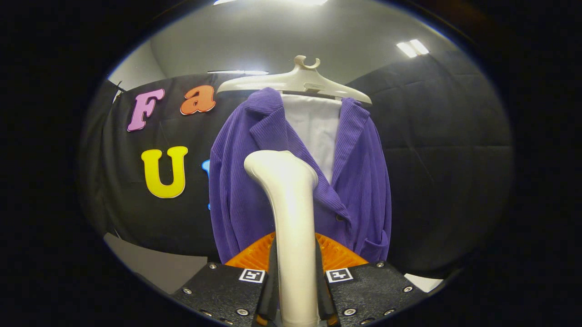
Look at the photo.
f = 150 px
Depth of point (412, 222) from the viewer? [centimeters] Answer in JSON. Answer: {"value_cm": 50.7}
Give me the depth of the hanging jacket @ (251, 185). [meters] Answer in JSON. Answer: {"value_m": 0.218}
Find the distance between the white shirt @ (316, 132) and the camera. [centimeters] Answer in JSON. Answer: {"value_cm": 26.6}
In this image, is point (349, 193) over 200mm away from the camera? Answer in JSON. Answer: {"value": true}
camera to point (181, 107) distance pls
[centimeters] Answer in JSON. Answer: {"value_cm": 60.4}
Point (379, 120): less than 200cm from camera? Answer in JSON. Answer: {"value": true}
